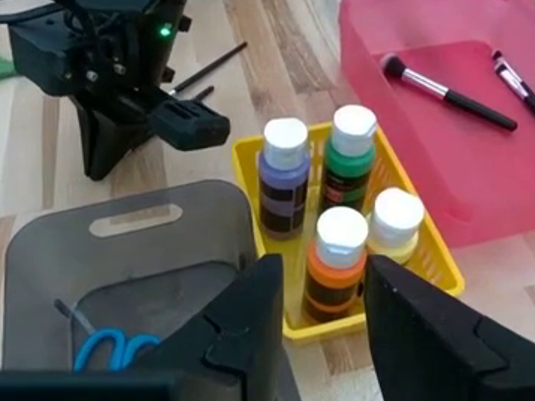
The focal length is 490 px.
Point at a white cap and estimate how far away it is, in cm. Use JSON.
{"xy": [341, 226], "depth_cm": 25.6}
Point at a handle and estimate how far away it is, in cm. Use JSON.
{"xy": [456, 99], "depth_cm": 45.4}
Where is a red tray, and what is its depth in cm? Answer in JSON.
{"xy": [504, 187], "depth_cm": 40.7}
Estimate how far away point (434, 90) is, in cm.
46.3
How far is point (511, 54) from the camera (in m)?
0.499
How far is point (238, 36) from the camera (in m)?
0.529
